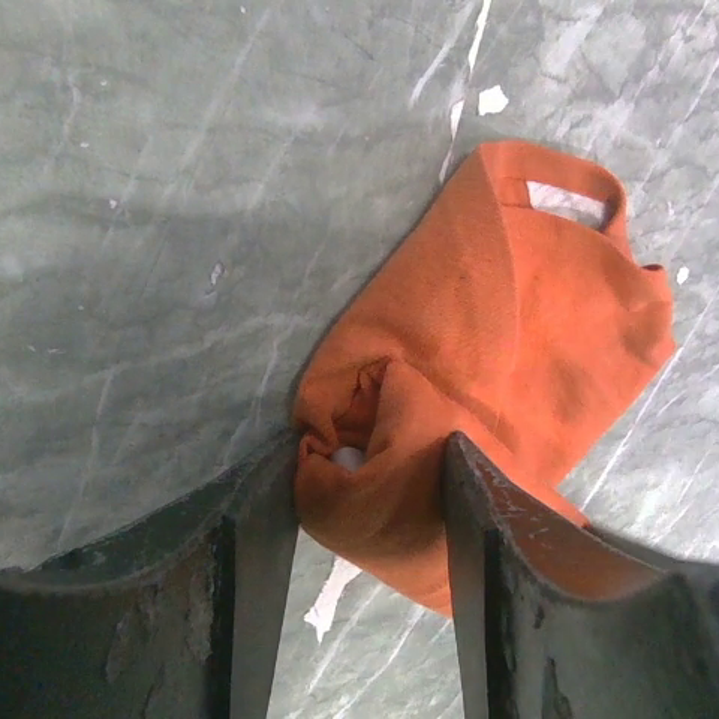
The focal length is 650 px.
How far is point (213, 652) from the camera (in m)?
0.08
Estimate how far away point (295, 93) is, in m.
0.12
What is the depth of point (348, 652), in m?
0.20
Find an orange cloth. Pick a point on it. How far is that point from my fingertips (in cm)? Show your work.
Where the fingertips would meet: pixel (367, 439), depth ≈ 14.9 cm
Orange cloth: pixel (499, 340), depth ≈ 15.1 cm
Forward = object depth - fingertip depth = 15.1 - 14.9 = 0.2 cm
Right of the fingertips ≈ 3.1 cm
Down from the fingertips ≈ -2.3 cm
Straight-line distance = sqrt(forward^2 + right^2 + down^2) = sqrt(0.2^2 + 3.1^2 + (-2.3)^2) = 3.9 cm
